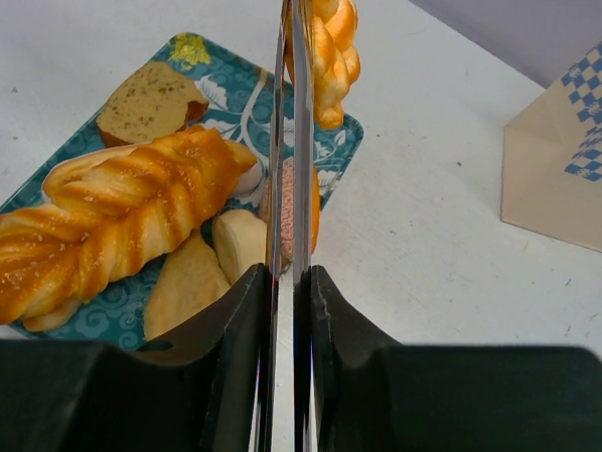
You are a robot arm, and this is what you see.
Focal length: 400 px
<question>Report the depth value at pixel (39, 216). Answer in inches. Return JSON.</question>
<answer>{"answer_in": 12.0}</answer>
<question>Is pixel (552, 268) further back in the scene than pixel (251, 24)? Return JSON.</question>
<answer>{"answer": false}</answer>
<question>Pixel (352, 171) — depth (inches)? Return JSON.</question>
<answer>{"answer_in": 18.6}</answer>
<question>Determine whether pixel (255, 46) or pixel (184, 266) is closer to the camera. Return JSON.</question>
<answer>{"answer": "pixel (184, 266)"}</answer>
<question>Tell me how far into the scene pixel (135, 53) sits, measured from the camera. Answer in inches. Return JSON.</question>
<answer>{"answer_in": 19.2}</answer>
